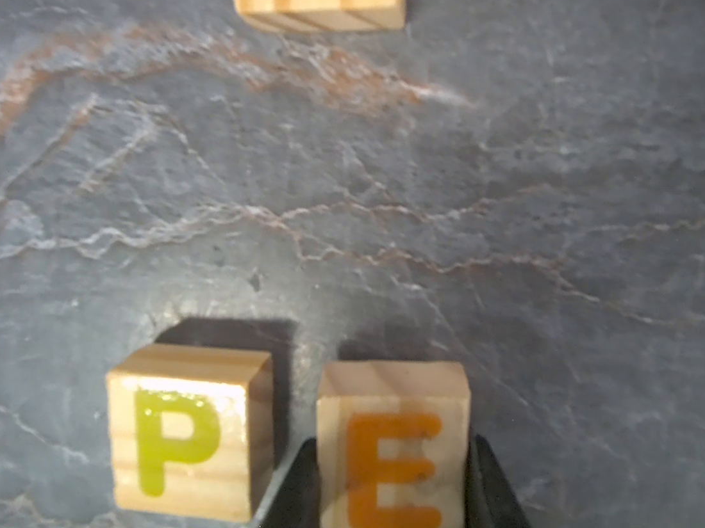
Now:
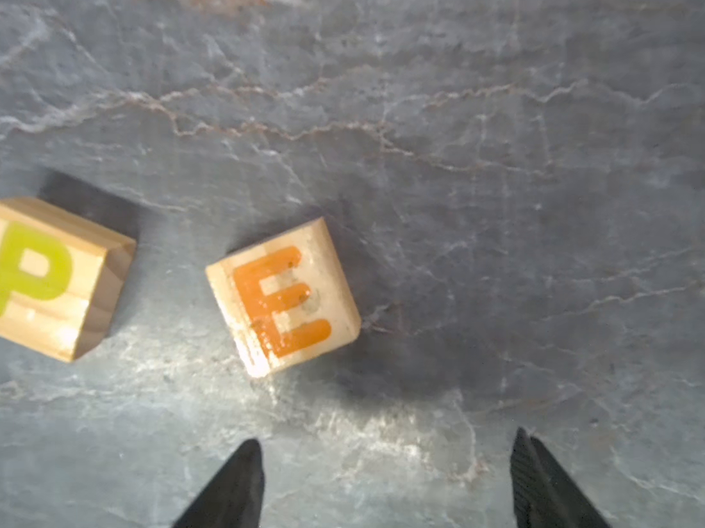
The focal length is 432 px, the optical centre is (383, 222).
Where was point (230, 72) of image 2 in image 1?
[368, 187]
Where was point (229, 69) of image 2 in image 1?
[368, 183]
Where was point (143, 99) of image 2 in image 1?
[263, 215]
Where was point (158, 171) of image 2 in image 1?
[276, 300]
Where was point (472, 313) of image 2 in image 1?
[658, 500]
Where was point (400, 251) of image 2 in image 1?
[569, 417]
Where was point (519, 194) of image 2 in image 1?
out of view
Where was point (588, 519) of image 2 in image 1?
on the gripper
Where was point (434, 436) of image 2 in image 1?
out of view
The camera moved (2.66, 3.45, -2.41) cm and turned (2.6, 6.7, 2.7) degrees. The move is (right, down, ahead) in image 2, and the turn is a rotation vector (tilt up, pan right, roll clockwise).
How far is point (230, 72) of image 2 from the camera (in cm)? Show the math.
Same point in image 1: (368, 187)
Lens distortion: small, but non-square pixels can throw off triangulation
Depth ≈ 11.4 cm
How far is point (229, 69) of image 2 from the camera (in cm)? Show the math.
Same point in image 1: (368, 183)
Lens distortion: small, but non-square pixels can throw off triangulation
Depth ≈ 11.4 cm
